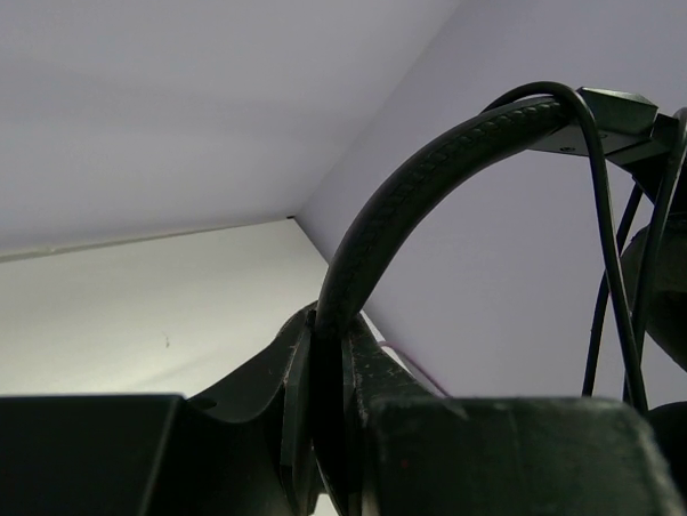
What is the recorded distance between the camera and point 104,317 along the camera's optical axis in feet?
2.075

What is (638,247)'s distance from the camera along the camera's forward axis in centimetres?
15.2

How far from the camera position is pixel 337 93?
79.2 centimetres

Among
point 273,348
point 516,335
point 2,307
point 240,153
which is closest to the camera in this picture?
point 273,348

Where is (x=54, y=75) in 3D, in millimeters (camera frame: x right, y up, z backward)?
(-298, 188, -463)

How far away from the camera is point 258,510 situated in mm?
62

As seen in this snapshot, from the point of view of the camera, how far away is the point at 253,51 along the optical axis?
0.602 m

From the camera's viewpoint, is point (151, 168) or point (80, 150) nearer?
point (80, 150)

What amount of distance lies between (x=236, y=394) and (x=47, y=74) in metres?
0.519

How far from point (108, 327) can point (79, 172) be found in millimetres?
213

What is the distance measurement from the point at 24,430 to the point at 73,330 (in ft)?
2.171

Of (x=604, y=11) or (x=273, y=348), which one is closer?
(x=273, y=348)

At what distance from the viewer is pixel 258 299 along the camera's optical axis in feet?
2.745

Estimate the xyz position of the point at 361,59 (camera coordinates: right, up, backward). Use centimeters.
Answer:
(3.0, 33.3, -75.7)

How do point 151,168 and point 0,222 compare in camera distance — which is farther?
point 151,168

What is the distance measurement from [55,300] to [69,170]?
179mm

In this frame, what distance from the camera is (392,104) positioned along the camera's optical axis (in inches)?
35.55

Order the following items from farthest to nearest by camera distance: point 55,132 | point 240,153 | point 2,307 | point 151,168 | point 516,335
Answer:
point 516,335
point 240,153
point 151,168
point 2,307
point 55,132

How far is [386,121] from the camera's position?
36.12 inches

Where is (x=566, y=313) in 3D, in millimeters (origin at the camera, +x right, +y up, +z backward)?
(390, -97, -771)

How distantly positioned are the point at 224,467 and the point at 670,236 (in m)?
0.150

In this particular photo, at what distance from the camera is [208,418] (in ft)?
0.138

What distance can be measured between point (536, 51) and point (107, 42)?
2.084 feet
